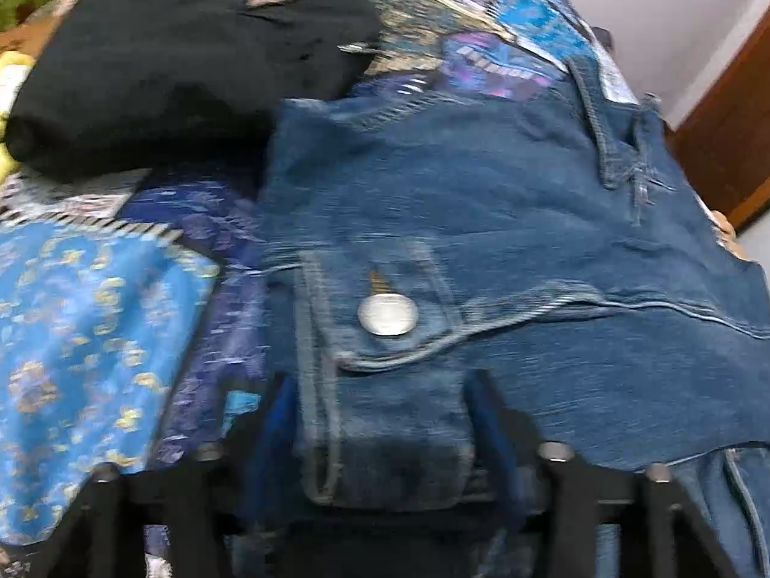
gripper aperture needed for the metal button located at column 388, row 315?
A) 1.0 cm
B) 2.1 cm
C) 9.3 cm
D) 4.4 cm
B)
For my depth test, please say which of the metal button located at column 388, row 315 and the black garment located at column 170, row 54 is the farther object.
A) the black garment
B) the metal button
A)
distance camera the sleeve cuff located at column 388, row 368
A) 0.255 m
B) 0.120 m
B)
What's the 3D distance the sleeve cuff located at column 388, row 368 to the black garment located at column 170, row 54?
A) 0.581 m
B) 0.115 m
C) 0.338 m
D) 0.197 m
D)
